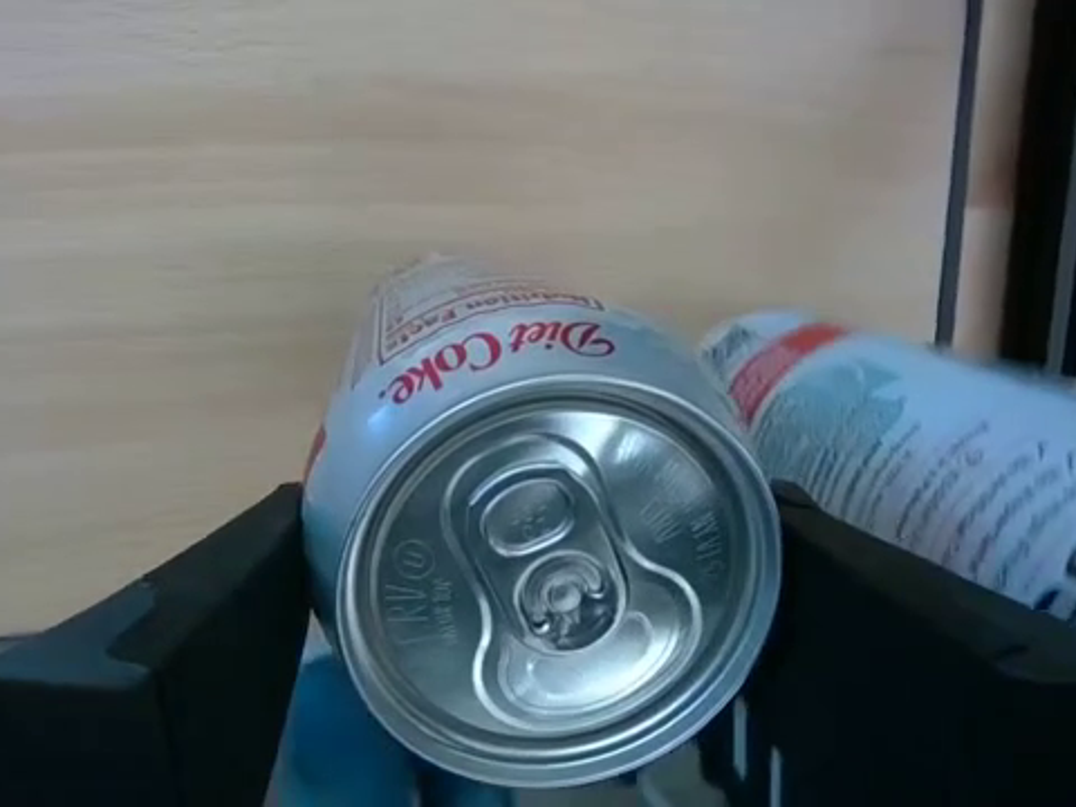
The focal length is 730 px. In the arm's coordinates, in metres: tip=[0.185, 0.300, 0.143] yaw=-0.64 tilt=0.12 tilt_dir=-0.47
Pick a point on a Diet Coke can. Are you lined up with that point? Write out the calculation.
Diet Coke can: pixel (532, 563)
Where the gripper would land: (537, 527)
Error right in the picture: about -0.005 m
Error up in the picture: about 0.009 m, after correcting for the viewing angle (in raw pixels, the point is below the landing spot)
Picture right, in the arm's axes = (cos(yaw), sin(yaw)) = (cos(-0.64), sin(-0.64)) = (0.802, -0.597)
Picture up, in the arm's axes = (-sin(yaw), cos(yaw)) = (0.597, 0.802)
Move = error right * picture right + error up * picture up = -0.005 * (0.802, -0.597) + 0.009 * (0.597, 0.802) = (0.001, 0.010) m
Target = tip + move = (0.185, 0.300) + (0.001, 0.010) = (0.186, 0.310) m
Distance to move = sqrt(0.001^2 + 0.010^2) = 0.010 m
Lined up (within 0.02 m)? 0.010 < 0.02, so yes
